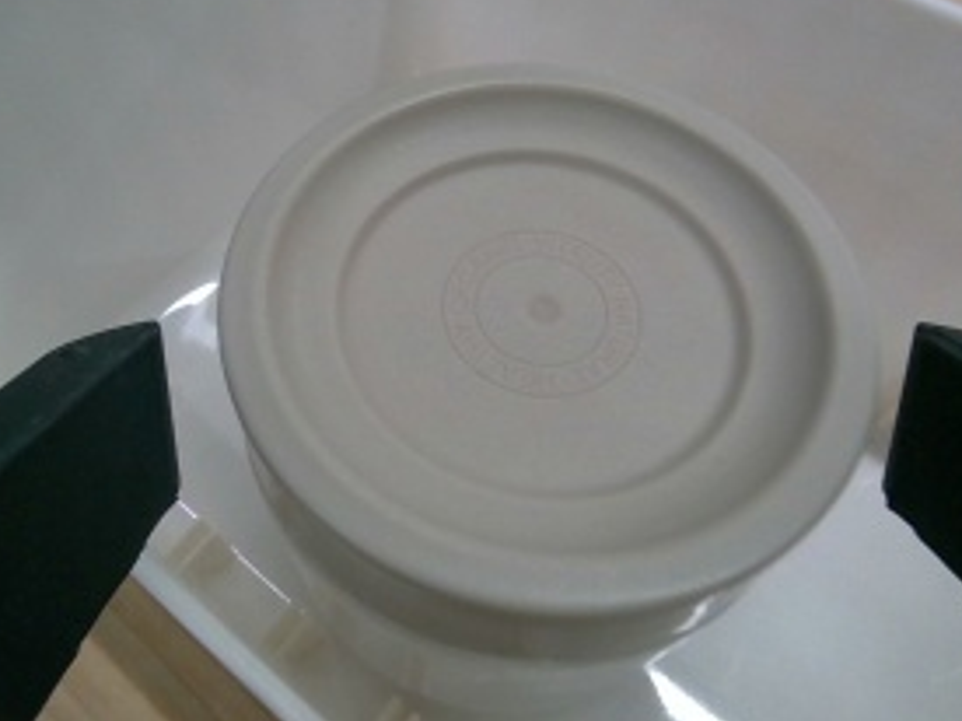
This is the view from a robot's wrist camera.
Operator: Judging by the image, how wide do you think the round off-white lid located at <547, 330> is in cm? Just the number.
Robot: 7.7
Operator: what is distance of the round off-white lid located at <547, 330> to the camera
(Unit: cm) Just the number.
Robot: 9.7
